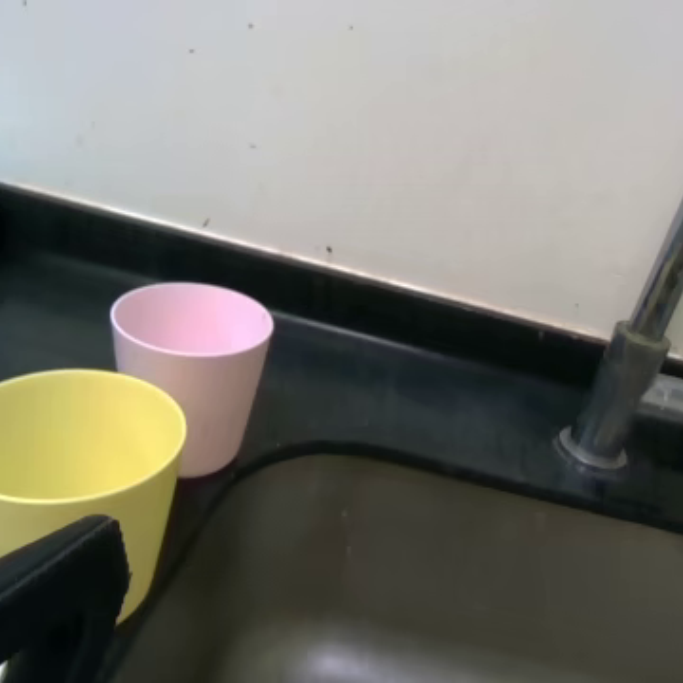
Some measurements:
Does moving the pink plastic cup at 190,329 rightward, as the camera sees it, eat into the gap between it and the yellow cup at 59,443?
no

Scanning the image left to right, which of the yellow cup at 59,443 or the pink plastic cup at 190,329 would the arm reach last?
the pink plastic cup

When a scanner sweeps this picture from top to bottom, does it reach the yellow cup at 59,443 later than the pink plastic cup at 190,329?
yes

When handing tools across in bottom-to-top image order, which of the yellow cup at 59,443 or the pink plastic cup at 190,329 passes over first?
the yellow cup

